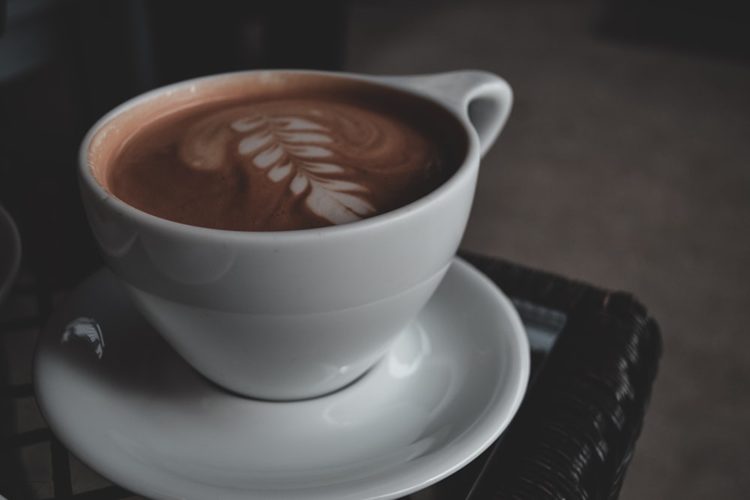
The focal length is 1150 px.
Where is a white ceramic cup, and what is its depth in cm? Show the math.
Pixel: (295, 274)
Endpoints: (139, 307), (472, 199)
Size in pixels = sqrt((472 - 139)^2 + (307 - 199)^2) = 350 px
Actual size: about 8.7 cm
Depth = focal length * actual size / size in pixels = 1150 * 8.7 / 350 = 28.6 cm
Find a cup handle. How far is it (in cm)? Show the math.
Pixel: (466, 98)
Endpoints: (381, 77), (507, 115)
Size in pixels = sqrt((507 - 381)^2 + (115 - 77)^2) = 132 px
Actual size: about 4.0 cm
Depth = focal length * actual size / size in pixels = 1150 * 4.0 / 132 = 34.8 cm
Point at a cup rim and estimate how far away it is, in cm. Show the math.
Pixel: (284, 234)
Endpoints: (80, 171), (476, 153)
Size in pixels = sqrt((476 - 80)^2 + (171 - 153)^2) = 396 px
Actual size: about 9.8 cm
Depth = focal length * actual size / size in pixels = 1150 * 9.8 / 396 = 28.5 cm
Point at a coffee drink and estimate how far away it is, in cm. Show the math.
Pixel: (281, 155)
Endpoints: (98, 167), (464, 143)
Size in pixels = sqrt((464 - 98)^2 + (167 - 143)^2) = 367 px
Actual size: about 10.2 cm
Depth = focal length * actual size / size in pixels = 1150 * 10.2 / 367 = 32.0 cm
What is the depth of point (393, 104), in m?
0.349
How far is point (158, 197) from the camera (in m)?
0.301
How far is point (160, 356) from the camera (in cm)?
32.6
